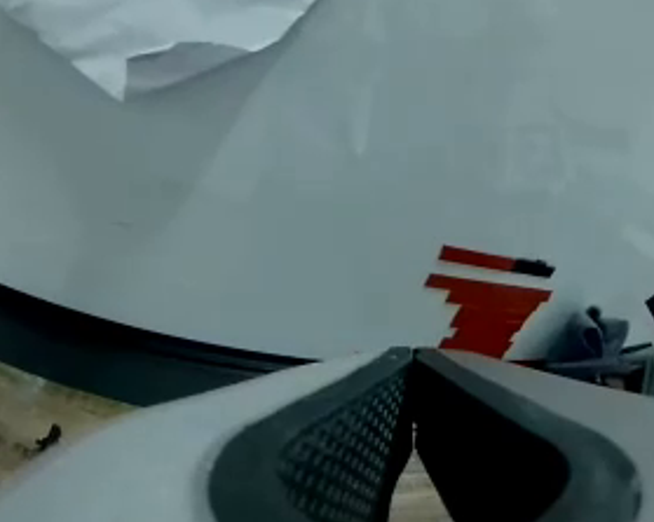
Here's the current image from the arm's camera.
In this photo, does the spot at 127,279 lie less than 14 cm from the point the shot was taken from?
Nope

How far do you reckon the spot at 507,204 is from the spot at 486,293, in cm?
It comes to 6.7 cm.

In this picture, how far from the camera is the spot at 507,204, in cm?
18.5 cm.

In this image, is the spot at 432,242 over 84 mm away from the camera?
Yep

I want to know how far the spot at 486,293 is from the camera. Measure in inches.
Looks like 8.8 in.

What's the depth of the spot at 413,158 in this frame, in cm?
16.6 cm.

